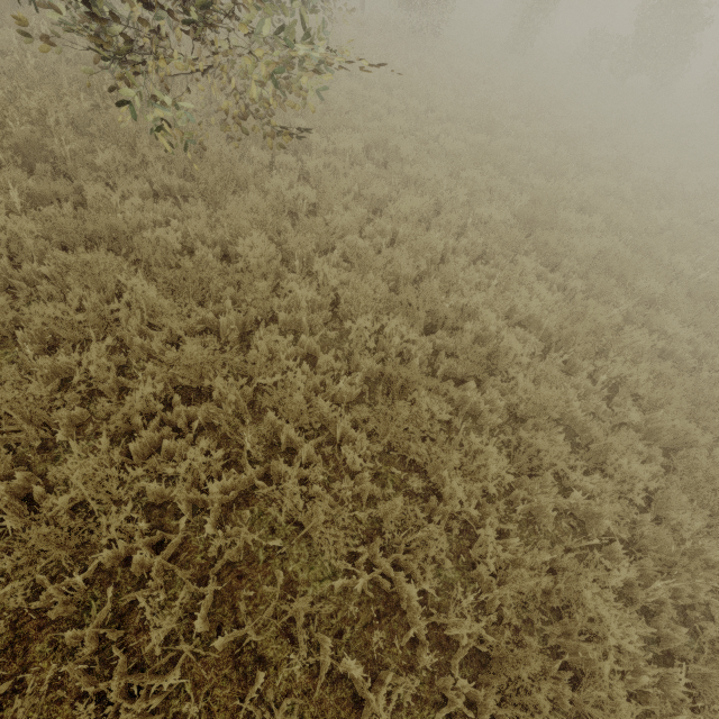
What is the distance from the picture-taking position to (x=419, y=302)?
5039 millimetres

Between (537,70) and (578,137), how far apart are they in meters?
10.3

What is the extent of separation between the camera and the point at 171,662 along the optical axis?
269 centimetres

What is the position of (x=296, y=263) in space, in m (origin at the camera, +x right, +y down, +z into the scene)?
(-0.93, -1.41, 5.27)

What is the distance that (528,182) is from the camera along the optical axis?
9.23 m

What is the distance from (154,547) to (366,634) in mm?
1961

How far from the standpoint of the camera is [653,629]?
10.8 feet

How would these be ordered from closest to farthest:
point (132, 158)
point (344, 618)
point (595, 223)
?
point (344, 618)
point (132, 158)
point (595, 223)

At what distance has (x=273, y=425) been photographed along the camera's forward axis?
3891 millimetres

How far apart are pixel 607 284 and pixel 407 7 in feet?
53.6

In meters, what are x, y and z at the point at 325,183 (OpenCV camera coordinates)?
(-0.65, -3.33, 6.80)

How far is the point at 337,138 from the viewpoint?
7852 millimetres

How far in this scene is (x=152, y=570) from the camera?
273 cm

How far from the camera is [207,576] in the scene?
3053 millimetres

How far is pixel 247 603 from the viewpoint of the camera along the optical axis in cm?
300

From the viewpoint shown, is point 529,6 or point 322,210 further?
point 529,6

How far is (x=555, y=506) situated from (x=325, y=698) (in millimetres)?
2874

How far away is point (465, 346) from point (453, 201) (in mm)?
4264

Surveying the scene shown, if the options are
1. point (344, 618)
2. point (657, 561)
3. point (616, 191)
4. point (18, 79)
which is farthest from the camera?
point (616, 191)

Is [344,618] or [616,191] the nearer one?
[344,618]

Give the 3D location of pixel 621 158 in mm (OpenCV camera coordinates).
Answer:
(8232, -6293, 11281)

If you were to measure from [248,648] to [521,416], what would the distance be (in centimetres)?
390
